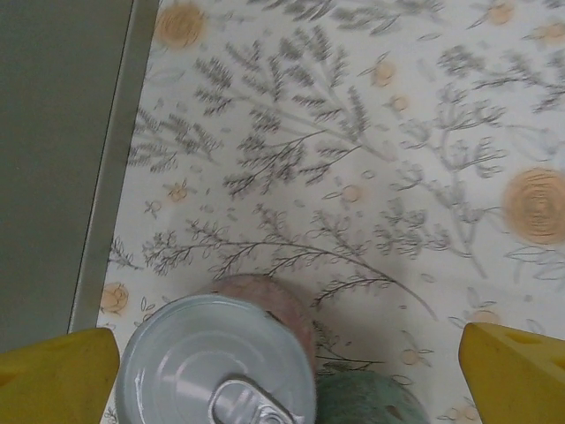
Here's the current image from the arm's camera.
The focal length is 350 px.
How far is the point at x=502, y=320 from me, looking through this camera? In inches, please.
6.8

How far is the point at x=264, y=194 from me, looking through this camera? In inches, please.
7.4

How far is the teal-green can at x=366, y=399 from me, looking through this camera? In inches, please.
5.8

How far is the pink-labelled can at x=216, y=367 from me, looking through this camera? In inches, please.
4.9

